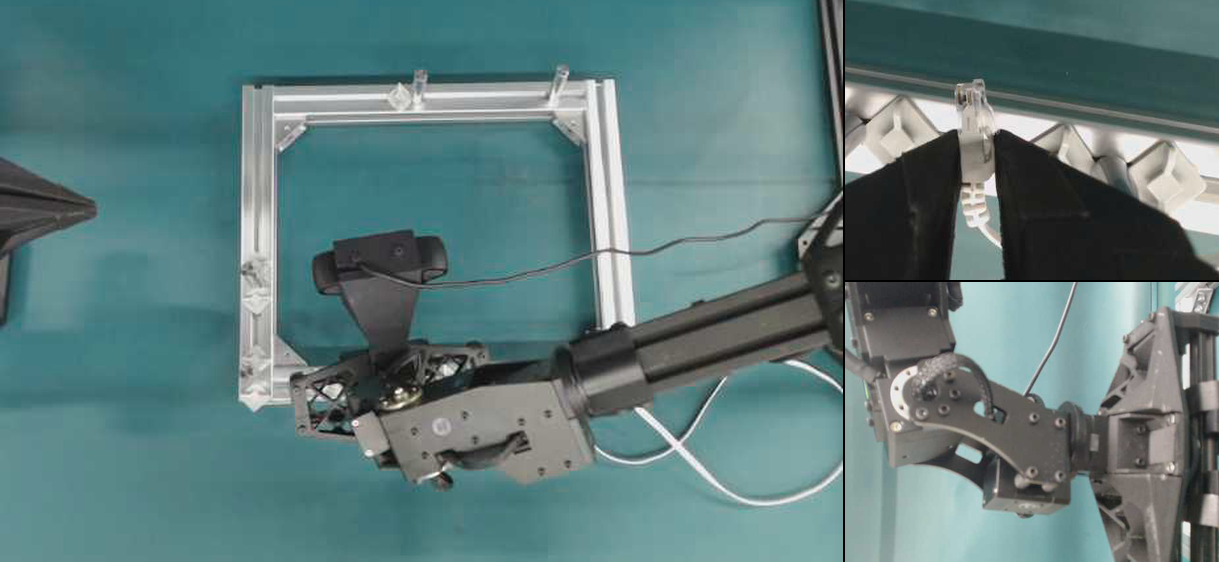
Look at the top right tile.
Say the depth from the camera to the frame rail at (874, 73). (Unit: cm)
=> 20.5 cm
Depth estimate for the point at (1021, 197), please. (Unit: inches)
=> 3.9 in
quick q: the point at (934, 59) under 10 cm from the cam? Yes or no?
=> no
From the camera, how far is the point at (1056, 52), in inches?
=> 8.2 in
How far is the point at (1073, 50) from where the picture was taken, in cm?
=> 20.8 cm
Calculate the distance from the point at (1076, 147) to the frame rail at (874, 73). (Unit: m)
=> 0.073 m
